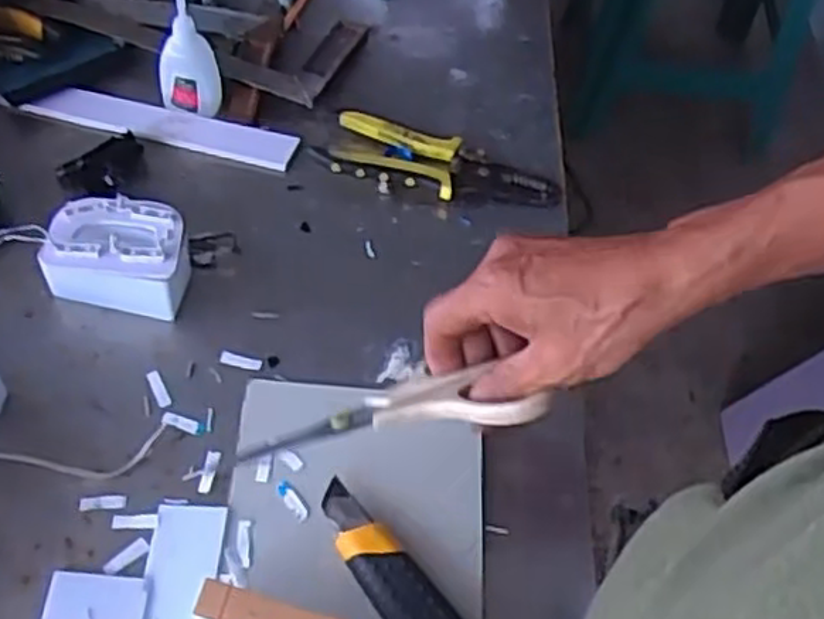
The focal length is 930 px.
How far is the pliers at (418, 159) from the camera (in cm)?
66.4
